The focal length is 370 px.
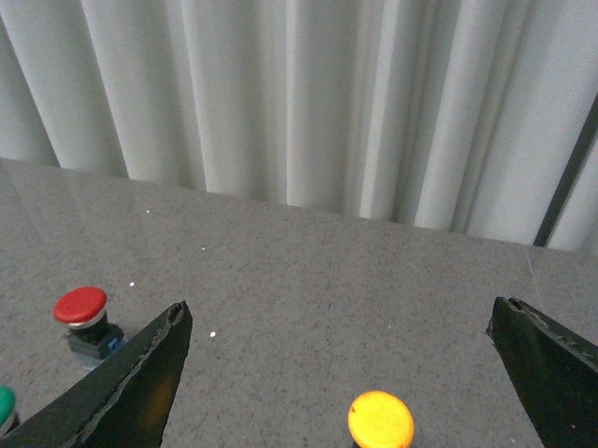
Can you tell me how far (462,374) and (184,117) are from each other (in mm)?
540

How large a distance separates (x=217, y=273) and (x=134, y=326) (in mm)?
107

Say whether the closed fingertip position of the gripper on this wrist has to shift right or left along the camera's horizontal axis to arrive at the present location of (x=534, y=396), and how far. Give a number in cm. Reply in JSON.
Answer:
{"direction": "right", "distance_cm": 4.6}

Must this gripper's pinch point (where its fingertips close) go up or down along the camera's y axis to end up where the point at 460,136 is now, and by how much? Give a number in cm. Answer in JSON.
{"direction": "up", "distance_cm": 13.8}

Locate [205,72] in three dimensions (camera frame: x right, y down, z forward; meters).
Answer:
(-0.133, -0.221, 0.523)

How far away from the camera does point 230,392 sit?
31.5 cm

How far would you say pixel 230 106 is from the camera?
21.74 inches

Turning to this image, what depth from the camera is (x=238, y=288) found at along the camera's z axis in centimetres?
42.2

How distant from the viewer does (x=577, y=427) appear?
73 mm

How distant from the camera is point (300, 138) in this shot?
0.528m

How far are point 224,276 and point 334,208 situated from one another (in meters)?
0.242

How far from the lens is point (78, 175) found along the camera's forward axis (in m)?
0.665

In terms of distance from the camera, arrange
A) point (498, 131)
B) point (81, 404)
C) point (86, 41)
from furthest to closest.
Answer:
point (86, 41)
point (498, 131)
point (81, 404)

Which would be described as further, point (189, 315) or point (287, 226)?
point (287, 226)

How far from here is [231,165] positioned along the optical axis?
23.76 inches

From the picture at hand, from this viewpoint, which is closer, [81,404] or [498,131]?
[81,404]

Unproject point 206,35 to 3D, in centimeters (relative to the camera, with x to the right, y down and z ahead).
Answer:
(-12.4, -25.9, 49.7)

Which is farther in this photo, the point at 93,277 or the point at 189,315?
the point at 93,277

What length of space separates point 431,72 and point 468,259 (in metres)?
0.239

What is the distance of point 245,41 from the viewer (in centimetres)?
50.9

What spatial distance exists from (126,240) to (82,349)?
0.218 m

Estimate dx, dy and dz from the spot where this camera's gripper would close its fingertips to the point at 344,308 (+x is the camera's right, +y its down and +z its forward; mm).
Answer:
(40, 63, 297)

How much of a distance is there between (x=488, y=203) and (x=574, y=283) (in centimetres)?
14.3

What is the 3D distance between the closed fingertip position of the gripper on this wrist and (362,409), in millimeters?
155

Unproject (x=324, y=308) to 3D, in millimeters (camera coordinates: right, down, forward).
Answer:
(27, 85, 397)

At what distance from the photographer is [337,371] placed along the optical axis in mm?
333

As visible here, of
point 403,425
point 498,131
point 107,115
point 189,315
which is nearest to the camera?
point 189,315
